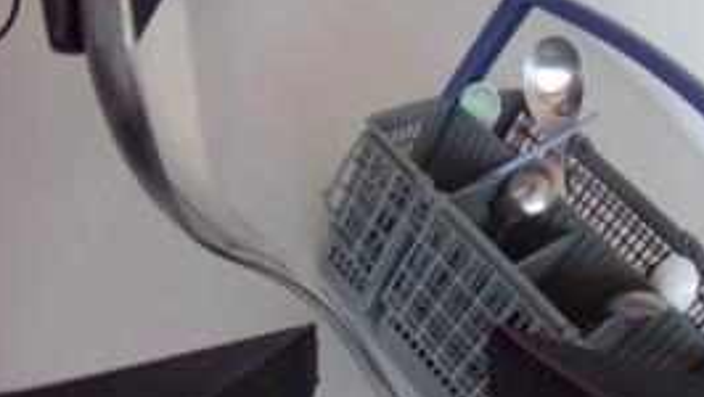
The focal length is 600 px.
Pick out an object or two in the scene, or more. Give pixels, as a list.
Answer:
- silver utensil (146, 133)

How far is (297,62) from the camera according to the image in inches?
22.51

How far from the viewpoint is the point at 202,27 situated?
564 mm

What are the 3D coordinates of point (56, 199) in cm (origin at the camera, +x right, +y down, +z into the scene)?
(-19.3, 0.2, 36.0)

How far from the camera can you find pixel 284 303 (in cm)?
36.3

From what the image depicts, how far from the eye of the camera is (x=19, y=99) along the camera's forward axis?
413 mm

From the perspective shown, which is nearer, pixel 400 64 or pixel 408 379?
pixel 408 379

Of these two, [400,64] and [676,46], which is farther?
[676,46]

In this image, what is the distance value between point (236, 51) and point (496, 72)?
12.53 inches

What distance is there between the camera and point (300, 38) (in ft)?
1.99

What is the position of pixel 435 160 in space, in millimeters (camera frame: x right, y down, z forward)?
(51, -23, 366)

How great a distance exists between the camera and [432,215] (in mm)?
295

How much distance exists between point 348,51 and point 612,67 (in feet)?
1.58

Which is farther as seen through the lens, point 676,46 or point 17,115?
point 676,46

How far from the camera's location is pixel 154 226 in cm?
37.2

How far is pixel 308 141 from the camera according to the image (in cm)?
48.5

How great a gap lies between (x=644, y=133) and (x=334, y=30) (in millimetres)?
420
